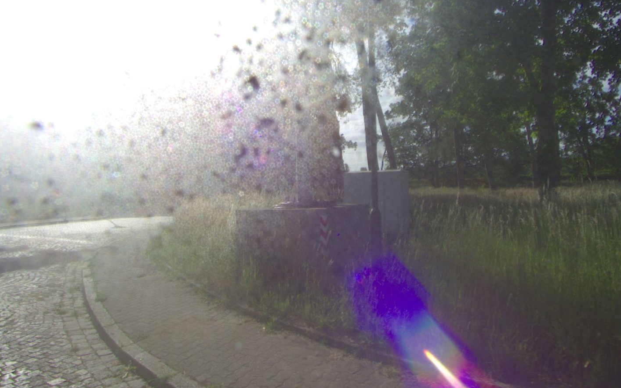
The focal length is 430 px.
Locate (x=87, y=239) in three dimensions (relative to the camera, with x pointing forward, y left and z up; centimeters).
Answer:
(1370, 714, -140)

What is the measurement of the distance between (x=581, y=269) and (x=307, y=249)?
2857mm

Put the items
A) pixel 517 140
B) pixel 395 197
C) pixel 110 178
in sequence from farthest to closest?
pixel 110 178 → pixel 517 140 → pixel 395 197

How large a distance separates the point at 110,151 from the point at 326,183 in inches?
1377

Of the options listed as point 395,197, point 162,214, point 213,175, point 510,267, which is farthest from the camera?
point 213,175

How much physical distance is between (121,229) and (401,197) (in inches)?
519

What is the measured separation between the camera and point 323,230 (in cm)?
525

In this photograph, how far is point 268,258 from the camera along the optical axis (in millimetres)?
5553

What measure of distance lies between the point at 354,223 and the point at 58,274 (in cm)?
608

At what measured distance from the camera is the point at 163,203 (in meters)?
30.6

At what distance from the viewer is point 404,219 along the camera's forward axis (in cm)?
758

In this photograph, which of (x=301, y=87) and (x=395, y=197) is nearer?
(x=301, y=87)

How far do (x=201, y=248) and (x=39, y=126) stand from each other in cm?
4868

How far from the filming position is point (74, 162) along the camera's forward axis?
1731 inches

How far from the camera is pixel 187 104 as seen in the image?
1990 inches

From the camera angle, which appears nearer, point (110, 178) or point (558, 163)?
point (558, 163)

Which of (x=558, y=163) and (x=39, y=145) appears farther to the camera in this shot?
(x=39, y=145)

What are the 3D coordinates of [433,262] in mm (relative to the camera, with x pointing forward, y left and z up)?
(4997, -1418, -752)

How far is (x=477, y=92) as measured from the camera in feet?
51.2

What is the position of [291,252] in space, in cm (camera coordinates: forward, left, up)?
(531, 24, -69)

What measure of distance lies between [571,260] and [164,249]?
22.5ft

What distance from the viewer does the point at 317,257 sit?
5.14 m

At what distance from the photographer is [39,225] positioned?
62.6ft
